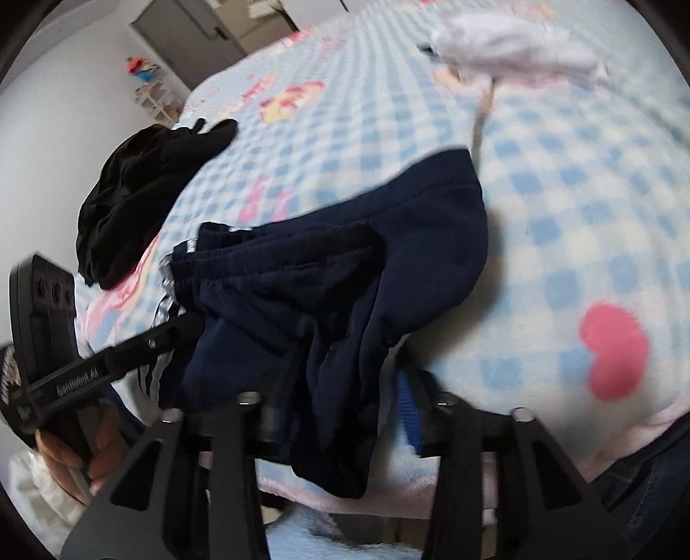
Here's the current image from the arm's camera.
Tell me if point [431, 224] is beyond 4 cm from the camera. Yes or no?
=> Yes
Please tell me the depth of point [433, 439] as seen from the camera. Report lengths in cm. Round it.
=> 6
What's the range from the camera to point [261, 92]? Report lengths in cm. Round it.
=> 48
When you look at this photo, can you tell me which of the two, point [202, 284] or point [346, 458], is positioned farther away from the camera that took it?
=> point [202, 284]
